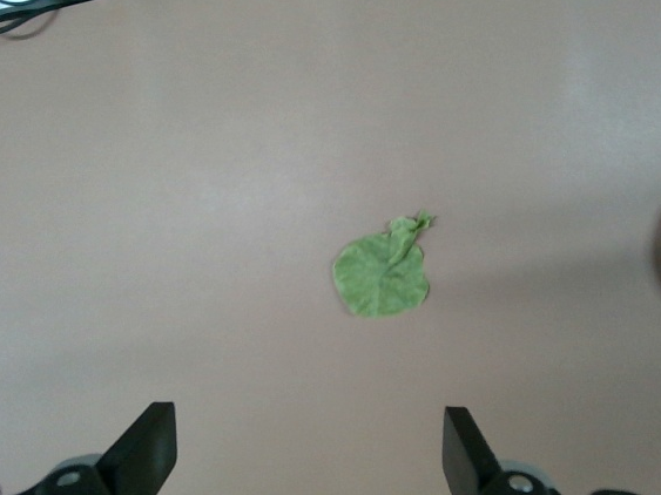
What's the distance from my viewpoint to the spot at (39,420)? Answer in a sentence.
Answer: In camera coordinates, the spot at (39,420) has a depth of 0.655m.
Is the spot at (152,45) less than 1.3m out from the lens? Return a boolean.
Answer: true
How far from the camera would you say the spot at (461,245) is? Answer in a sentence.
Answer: The distance between the lens and the spot at (461,245) is 0.550m.
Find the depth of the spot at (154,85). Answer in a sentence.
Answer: The estimated depth of the spot at (154,85) from the camera is 0.586m.
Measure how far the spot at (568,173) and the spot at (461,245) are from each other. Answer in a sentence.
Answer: The Euclidean distance from the spot at (568,173) to the spot at (461,245) measures 0.148m.
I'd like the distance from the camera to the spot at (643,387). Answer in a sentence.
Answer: By my estimate, the spot at (643,387) is 0.534m from the camera.
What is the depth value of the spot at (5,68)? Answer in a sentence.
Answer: The picture puts the spot at (5,68) at a depth of 0.613m.
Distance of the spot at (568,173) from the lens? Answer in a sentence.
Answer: The picture puts the spot at (568,173) at a depth of 0.525m.
